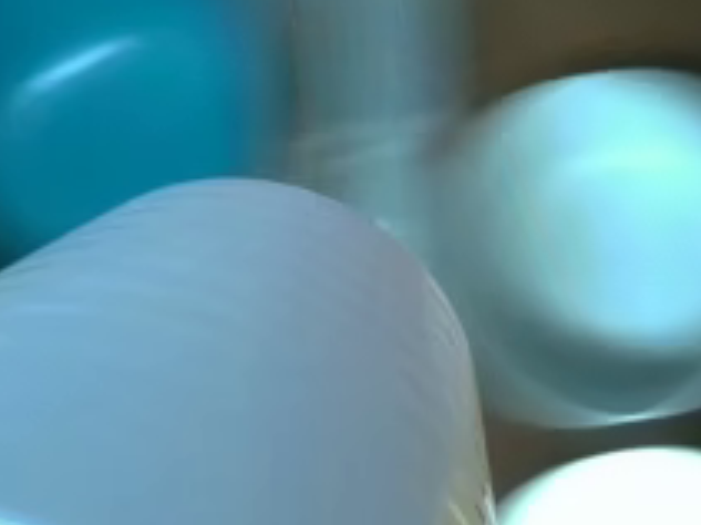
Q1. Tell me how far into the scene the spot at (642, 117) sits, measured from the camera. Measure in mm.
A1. Somewhere near 402 millimetres.

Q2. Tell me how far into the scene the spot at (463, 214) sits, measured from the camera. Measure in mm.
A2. Somewhere near 421 millimetres.

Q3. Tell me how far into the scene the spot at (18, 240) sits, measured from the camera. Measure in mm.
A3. Somewhere near 432 millimetres.

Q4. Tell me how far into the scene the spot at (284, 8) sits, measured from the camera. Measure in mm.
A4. Somewhere near 477 millimetres.

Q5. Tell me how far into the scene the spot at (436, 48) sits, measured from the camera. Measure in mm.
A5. Somewhere near 444 millimetres.

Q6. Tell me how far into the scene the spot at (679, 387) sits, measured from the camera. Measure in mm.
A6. Somewhere near 372 millimetres.

